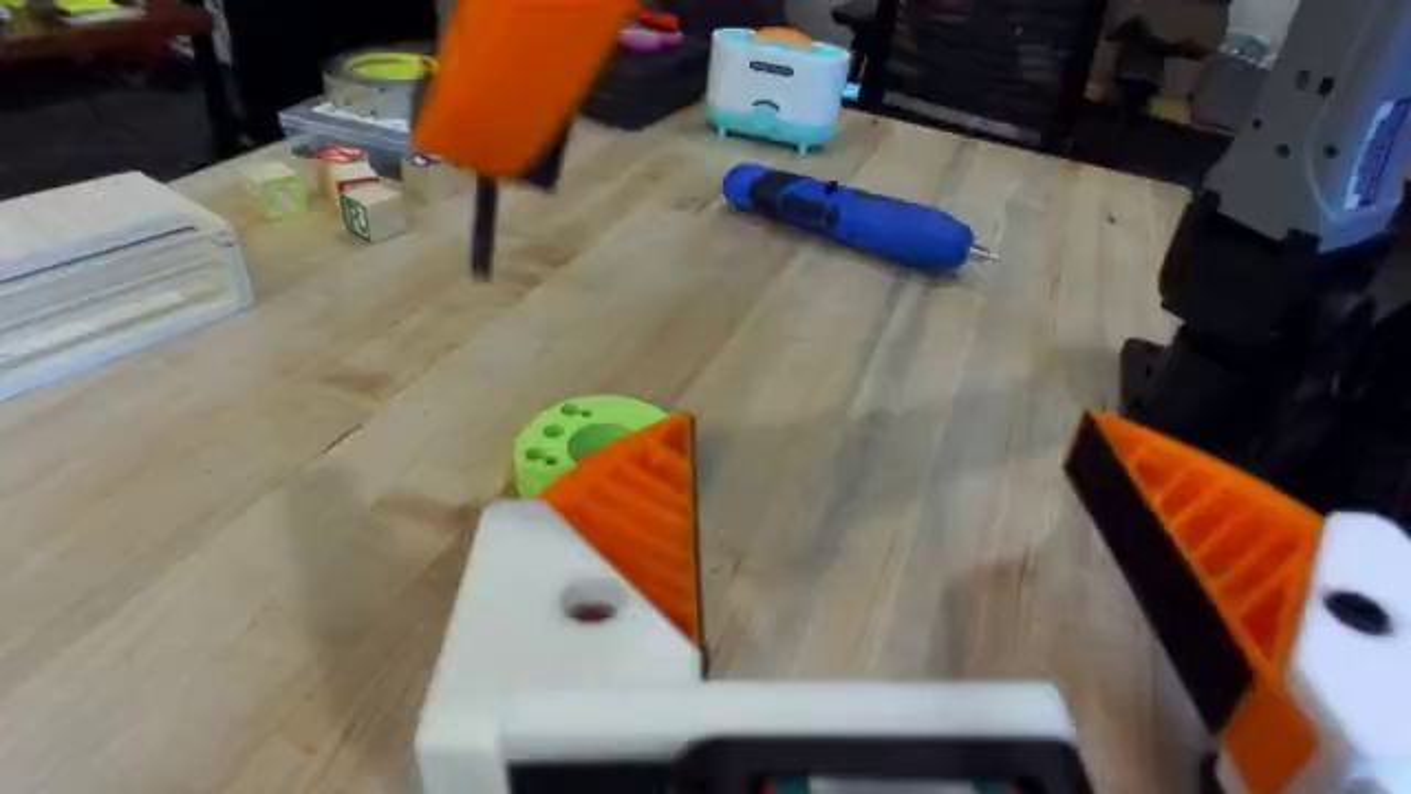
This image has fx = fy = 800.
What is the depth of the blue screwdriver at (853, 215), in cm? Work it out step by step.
Actual span ≈ 22.0 cm
Endpoints: (729, 174), (986, 260)
Span in the image = √((986 - 729)² + (260 - 174)²) = 271 px
Distance = focal length × actual span / span in the image = 800 × 22.0 / 271 = 64.9 cm
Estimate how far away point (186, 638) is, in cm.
31.0
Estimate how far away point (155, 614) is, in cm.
31.7
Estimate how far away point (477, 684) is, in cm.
11.4
